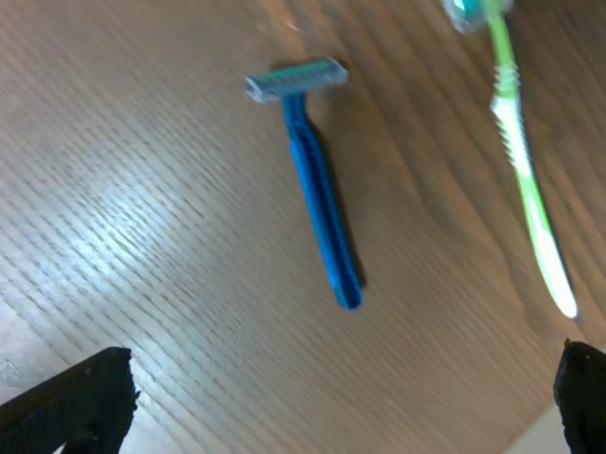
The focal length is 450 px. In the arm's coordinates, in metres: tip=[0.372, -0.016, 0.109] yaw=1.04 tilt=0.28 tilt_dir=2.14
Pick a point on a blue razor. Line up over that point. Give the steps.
Blue razor: pixel (285, 83)
Spot straight below the gripper: (303, 230)
Gap right in the picture ≈ -0.008 m
Gap up in the picture ≈ 0.066 m
Picture right, in the arm's axes = (cos(yaw), sin(yaw)) = (cos(1.04), sin(1.04)) = (0.506, 0.862)
Picture up, in the arm's axes = (-sin(yaw), cos(yaw)) = (-0.862, 0.506)
Move = gap right × picture right + gap up × picture up = -0.008 × (0.506, 0.862) + 0.066 × (-0.862, 0.506) = (-0.061, 0.027) m
Goal = tip + move = (0.372, -0.016) + (-0.061, 0.027) = (0.311, 0.011) m
Distance to move = √((-0.061)² + 0.027²) = 0.067 m
Lined up already (within 0.02 m)? 0.067 ≥ 0.02, so no
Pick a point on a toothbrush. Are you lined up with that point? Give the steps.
Toothbrush: pixel (507, 97)
Spot straight below the gripper: (303, 230)
Gap right in the picture ≈ 0.093 m
Gap up in the picture ≈ 0.063 m
Picture right, in the arm's axes = (cos(yaw), sin(yaw)) = (cos(1.04), sin(1.04)) = (0.506, 0.862)
Picture up, in the arm's axes = (-sin(yaw), cos(yaw)) = (-0.862, 0.506)
Move = gap right × picture right + gap up × picture up = 0.093 × (0.506, 0.862) + 0.063 × (-0.862, 0.506) = (-0.007, 0.112) m
Goal = tip + move = (0.372, -0.016) + (-0.007, 0.112) = (0.365, 0.096) m
Distance to move = √((-0.007)² + 0.112²) = 0.112 m
Lined up (within 0.02 m)? 0.112 ≥ 0.02, so no
